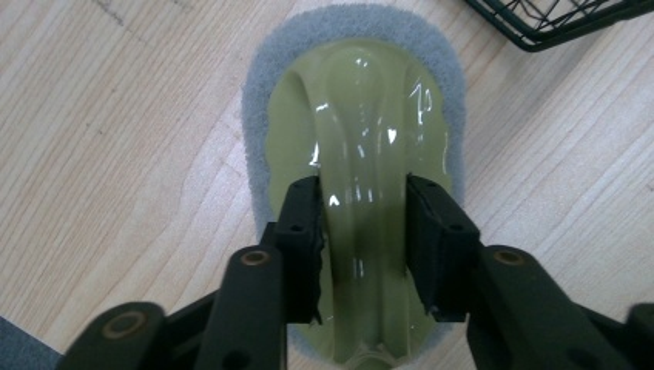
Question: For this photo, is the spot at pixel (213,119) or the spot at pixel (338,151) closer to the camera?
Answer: The spot at pixel (338,151).

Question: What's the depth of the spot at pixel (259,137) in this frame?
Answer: 5.5 inches.

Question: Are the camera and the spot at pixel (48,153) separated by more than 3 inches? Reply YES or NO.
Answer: YES.

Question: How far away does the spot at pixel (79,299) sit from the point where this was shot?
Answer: 6.2 inches.

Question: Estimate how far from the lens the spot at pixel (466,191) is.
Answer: 5.5 inches.

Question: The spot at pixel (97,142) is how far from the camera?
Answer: 5.6 inches.

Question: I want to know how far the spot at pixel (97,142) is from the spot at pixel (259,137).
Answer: 2.8 inches.

